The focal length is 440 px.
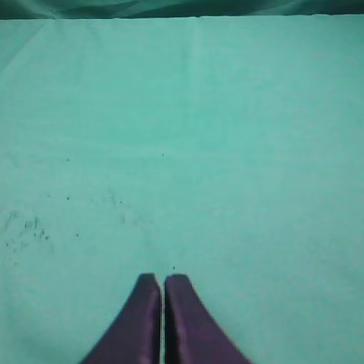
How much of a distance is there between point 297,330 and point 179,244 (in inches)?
3.75

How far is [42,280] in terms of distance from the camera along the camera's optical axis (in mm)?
293

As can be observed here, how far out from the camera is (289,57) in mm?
527

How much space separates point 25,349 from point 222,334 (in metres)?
0.205

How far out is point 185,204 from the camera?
0.342 meters

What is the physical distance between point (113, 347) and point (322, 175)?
1.013ft

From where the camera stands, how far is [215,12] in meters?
0.655

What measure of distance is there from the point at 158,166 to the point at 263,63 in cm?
22.1

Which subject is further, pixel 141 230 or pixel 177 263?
pixel 141 230

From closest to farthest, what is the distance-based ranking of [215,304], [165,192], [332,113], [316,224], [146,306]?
[146,306] → [215,304] → [316,224] → [165,192] → [332,113]

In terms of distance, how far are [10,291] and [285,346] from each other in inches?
6.84

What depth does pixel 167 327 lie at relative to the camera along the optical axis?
0.096 meters

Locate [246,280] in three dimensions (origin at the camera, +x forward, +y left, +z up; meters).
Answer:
(0.286, -0.040, -0.062)

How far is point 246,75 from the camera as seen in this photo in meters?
0.500

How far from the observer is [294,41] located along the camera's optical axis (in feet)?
1.844

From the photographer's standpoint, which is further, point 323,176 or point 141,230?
point 323,176

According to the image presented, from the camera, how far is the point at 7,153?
1.336 feet

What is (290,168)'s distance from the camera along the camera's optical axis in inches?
14.56

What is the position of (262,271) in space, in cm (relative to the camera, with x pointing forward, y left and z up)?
(29.1, -5.2, -5.8)

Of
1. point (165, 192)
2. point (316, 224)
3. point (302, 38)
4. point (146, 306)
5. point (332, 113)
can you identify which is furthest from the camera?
point (302, 38)

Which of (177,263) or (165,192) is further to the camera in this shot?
(165,192)

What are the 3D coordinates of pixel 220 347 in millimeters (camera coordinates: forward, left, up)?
(81, -7, -30)

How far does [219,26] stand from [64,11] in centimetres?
26.4
